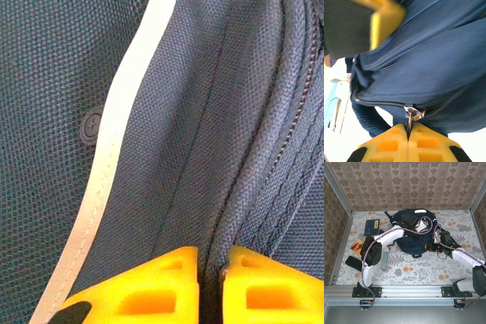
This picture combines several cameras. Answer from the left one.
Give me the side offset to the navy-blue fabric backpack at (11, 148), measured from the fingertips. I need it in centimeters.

Lining my fingers up with the navy-blue fabric backpack at (11, 148) takes a sideways move of 7.4 cm to the left.

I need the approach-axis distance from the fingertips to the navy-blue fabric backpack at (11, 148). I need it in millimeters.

Moving straight along its axis, the tool tip reaches the level of the navy-blue fabric backpack at (11, 148) after 41 mm.

